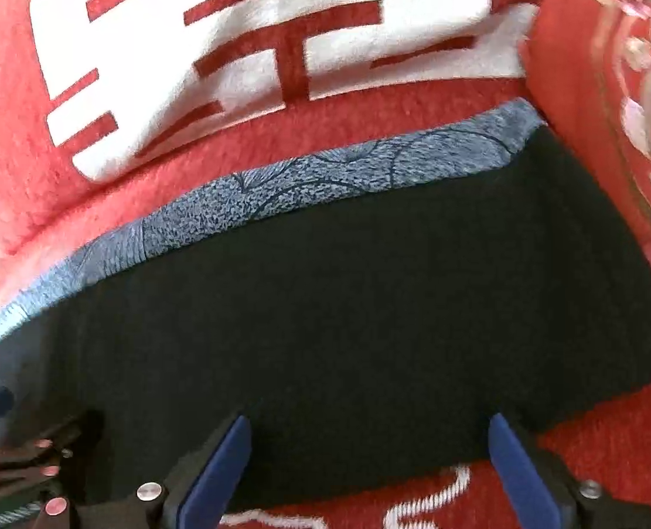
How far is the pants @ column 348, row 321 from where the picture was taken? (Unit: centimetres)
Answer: 13.9 centimetres
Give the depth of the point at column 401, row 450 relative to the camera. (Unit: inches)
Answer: 4.5 inches
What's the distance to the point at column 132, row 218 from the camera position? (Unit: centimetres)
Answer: 24.8 centimetres
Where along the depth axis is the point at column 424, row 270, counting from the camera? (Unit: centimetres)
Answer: 14.2 centimetres
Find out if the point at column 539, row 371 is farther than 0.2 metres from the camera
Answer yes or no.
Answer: No
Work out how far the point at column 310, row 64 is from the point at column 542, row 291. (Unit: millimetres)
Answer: 201 millimetres
